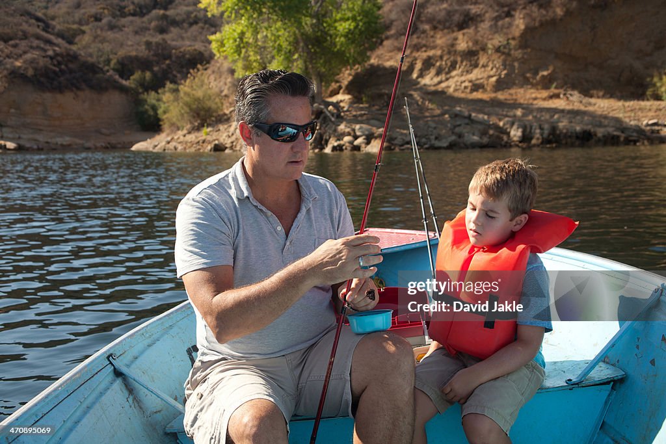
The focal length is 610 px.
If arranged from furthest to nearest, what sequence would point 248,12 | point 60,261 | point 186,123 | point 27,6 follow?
point 27,6 → point 186,123 → point 248,12 → point 60,261

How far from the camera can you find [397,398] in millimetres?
2336

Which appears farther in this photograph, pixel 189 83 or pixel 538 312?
pixel 189 83

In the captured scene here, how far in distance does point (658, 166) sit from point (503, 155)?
626 cm

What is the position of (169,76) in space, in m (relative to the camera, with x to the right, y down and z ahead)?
(-14.24, -12.68, 52.88)

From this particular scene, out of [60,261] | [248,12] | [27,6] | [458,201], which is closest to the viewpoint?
[60,261]

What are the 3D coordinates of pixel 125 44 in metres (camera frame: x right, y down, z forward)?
(-19.44, -16.66, 57.00)

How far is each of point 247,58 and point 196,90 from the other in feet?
20.3

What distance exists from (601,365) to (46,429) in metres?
2.65

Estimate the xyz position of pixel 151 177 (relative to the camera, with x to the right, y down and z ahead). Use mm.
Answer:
(-5747, -1398, 19203)

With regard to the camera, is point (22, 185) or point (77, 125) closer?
point (22, 185)

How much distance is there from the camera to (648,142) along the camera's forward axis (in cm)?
2534

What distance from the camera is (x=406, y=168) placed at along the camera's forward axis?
64.5 feet

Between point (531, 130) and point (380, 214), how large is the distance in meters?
17.1

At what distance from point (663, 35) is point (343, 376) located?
3675 cm

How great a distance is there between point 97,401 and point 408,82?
32787 mm

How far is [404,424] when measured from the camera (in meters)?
2.31

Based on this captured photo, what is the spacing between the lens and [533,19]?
109ft

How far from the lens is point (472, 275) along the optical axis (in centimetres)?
283

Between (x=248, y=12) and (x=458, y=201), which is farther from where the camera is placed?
(x=248, y=12)

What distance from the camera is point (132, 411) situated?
286cm

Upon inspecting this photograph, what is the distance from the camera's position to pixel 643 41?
3316 centimetres

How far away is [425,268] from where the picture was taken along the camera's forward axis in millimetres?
5215
